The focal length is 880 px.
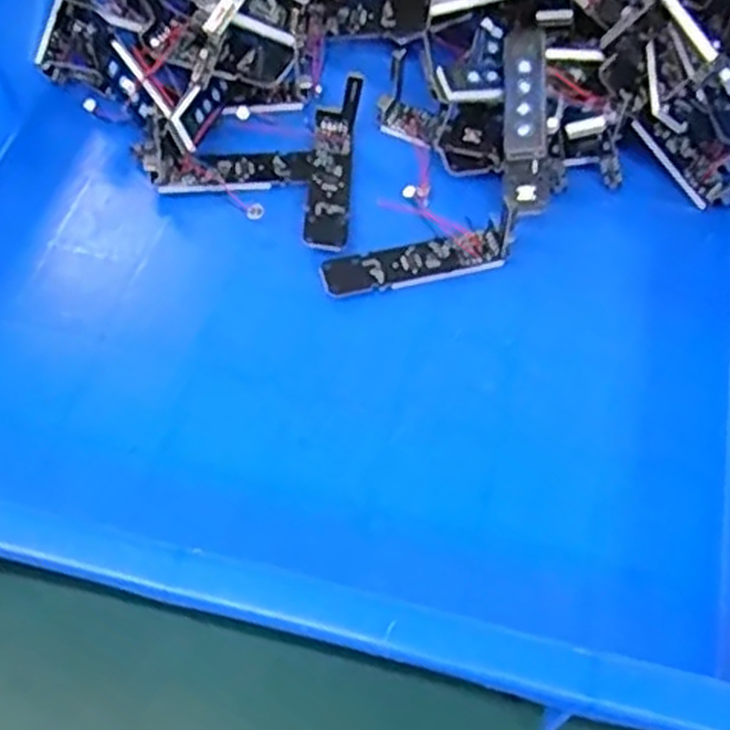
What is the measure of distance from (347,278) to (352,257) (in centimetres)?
1.1

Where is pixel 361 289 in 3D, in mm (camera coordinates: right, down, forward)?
(-2, -31, 366)

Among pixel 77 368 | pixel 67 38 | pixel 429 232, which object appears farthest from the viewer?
pixel 67 38

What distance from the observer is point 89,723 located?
0.282 m

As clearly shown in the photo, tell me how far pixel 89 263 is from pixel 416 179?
14.9 centimetres

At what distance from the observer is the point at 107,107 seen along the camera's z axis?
423mm

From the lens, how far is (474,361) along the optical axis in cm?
35.2

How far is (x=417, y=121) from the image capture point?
0.419 m

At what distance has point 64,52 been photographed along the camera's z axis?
1.394ft

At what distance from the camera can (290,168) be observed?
40.1cm

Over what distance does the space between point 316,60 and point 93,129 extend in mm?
114

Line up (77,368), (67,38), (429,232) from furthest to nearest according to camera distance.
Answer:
1. (67,38)
2. (429,232)
3. (77,368)

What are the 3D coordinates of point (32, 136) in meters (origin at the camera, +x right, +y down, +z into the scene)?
(-0.156, -0.107, 0.414)

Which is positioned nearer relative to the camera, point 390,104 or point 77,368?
point 77,368

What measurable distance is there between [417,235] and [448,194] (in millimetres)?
28

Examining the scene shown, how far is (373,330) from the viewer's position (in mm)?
357

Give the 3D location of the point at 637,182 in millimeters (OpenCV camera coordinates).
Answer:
(124, -83, 402)

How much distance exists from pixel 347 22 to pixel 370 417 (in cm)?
21.9

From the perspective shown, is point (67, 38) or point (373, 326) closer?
point (373, 326)

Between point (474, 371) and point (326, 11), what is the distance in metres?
0.214

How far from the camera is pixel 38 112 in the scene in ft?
1.381

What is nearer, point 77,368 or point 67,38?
point 77,368

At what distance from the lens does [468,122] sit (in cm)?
40.4
